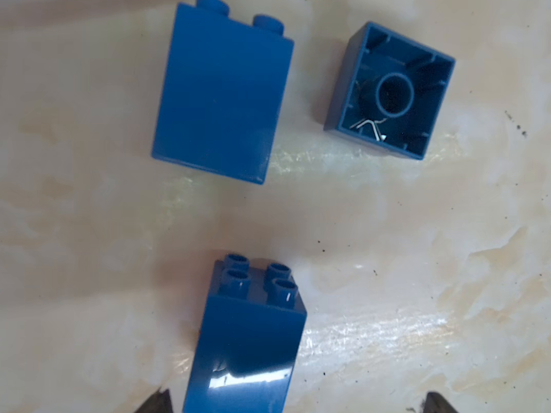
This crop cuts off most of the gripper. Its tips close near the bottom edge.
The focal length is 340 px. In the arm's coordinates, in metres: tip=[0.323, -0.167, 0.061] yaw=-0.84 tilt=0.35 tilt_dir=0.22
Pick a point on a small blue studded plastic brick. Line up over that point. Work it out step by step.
Small blue studded plastic brick: at (246, 359)
Spot straight below the gripper: (290, 374)
Offset right in the picture ≈ -0.014 m
Offset up in the picture ≈ 0.006 m
Picture right, in the arm's axes = (cos(yaw), sin(yaw)) = (cos(-0.84), sin(-0.84)) = (0.667, -0.745)
Picture up, in the arm's axes = (-sin(yaw), cos(yaw)) = (0.745, 0.667)
Move = offset right · picture right + offset up · picture up = -0.014 · (0.667, -0.745) + 0.006 · (0.745, 0.667) = (-0.005, 0.014) m
Goal = tip + move = (0.323, -0.167) + (-0.005, 0.014) = (0.318, -0.153) m
Length of the move = √((-0.005)² + 0.014²) = 0.015 m
Lined up already (within 0.02 m)? 0.015 < 0.02, so yes
